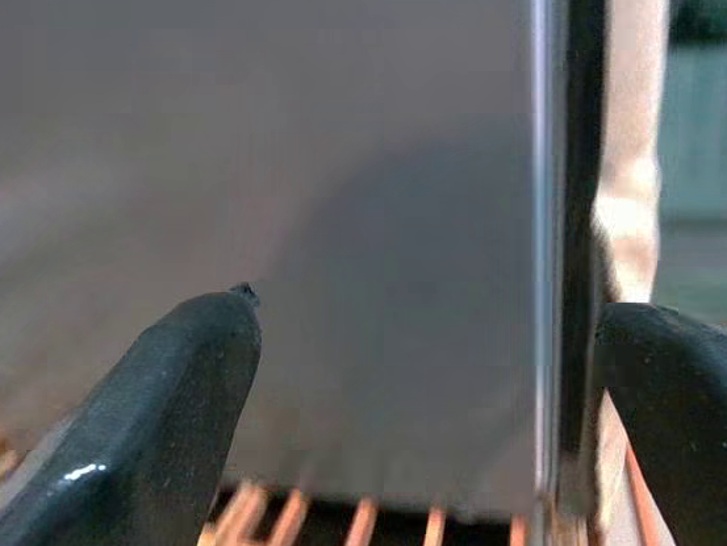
**Question:** The surface at (379, 59) and the surface at (677, 445): which of them is farther from the lens?
1) the surface at (677, 445)
2) the surface at (379, 59)
**Answer:** 2) the surface at (379, 59)

**Question:** Of the surface at (496, 296) and the surface at (644, 54), is the latter farther from the camera?
1) Yes
2) No
**Answer:** 2) No

**Question:** Give the depth of the surface at (583, 273) relative to the camera.
1) 10.1cm
2) 21.8cm
**Answer:** 2) 21.8cm

